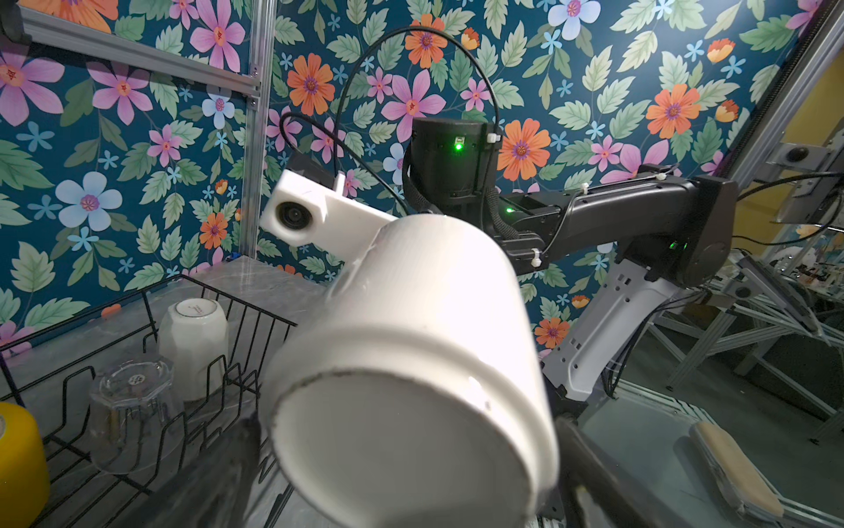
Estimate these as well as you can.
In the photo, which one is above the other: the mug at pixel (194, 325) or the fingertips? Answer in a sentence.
In the photo, the mug at pixel (194, 325) is above the fingertips.
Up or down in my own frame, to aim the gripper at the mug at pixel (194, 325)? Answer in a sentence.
To aim directly at the mug at pixel (194, 325), the end effector must shift, in its own frame, down.
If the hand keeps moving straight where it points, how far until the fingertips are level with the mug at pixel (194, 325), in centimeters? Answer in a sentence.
The gripper's remaining advance to be level with the mug at pixel (194, 325) is 24.2 cm.
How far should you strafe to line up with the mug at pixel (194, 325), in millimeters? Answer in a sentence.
Measured sideways from the fingers, the position of the mug at pixel (194, 325) is 259 mm left.
